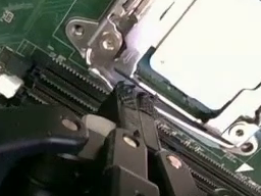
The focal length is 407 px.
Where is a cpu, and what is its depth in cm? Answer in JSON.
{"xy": [223, 45], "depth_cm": 15.4}
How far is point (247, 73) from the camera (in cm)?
16.0
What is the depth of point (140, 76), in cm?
16.7
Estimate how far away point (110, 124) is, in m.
0.136
